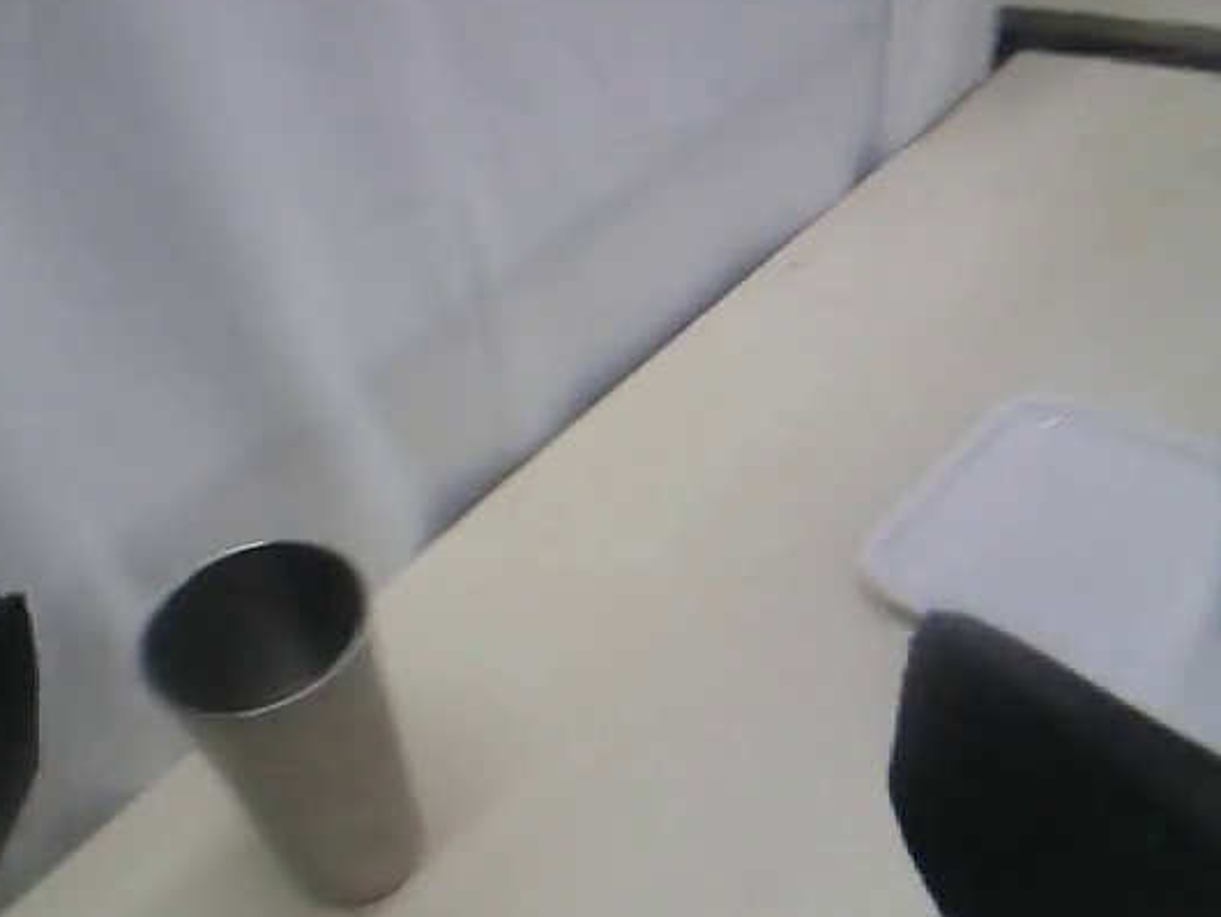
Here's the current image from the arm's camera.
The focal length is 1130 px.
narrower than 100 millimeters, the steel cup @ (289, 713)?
Yes
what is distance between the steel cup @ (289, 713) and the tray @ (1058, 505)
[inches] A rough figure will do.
17 inches
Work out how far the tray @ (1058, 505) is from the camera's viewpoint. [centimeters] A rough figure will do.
59 centimeters
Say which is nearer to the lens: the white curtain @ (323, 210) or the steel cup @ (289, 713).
The steel cup
